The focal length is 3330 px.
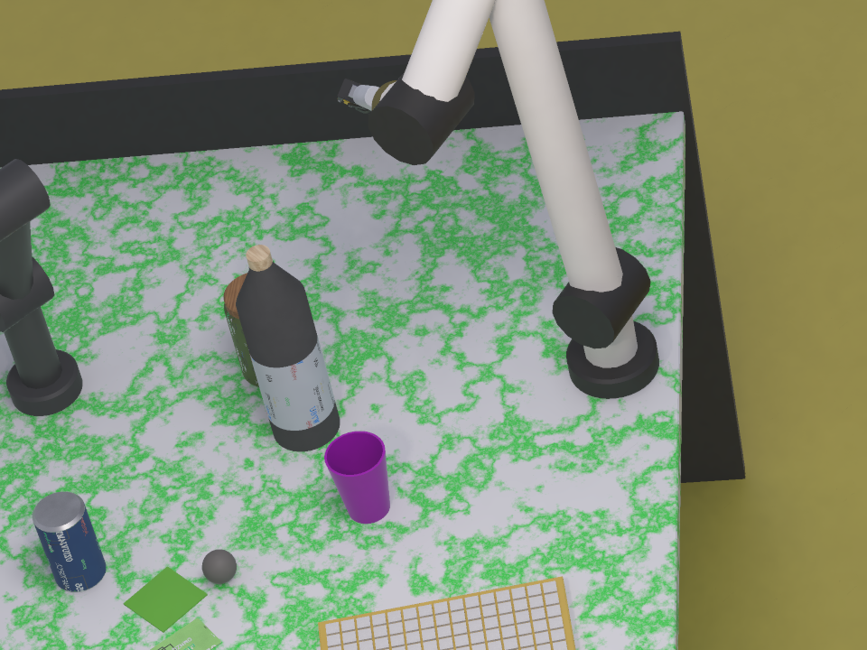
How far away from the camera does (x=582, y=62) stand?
4.54m

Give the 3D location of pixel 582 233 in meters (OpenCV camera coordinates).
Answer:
(0.181, -0.112, 4.058)

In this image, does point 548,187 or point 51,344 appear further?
point 51,344

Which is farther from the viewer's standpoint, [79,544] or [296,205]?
[296,205]

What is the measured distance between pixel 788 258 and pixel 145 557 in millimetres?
1631

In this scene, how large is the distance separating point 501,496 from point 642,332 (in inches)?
11.58

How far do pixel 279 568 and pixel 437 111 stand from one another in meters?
0.64

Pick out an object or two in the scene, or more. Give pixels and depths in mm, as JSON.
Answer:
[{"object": "tile", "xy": [165, 599], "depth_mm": 4104}, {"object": "cup", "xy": [360, 475], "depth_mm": 4062}]

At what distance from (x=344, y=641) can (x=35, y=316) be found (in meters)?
0.63

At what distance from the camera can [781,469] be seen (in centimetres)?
511.2

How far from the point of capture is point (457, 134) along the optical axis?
462.9 cm

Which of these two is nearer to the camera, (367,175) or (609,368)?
(609,368)

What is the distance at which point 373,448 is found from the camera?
13.520 ft

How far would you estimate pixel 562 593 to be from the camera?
3.99 meters

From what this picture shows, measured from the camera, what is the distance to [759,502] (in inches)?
199.71

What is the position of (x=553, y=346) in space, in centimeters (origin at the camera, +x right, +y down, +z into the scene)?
(15.5, 2.7, 430.6)

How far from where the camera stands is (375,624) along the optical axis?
400.0cm

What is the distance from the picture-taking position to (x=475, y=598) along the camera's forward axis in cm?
400.2
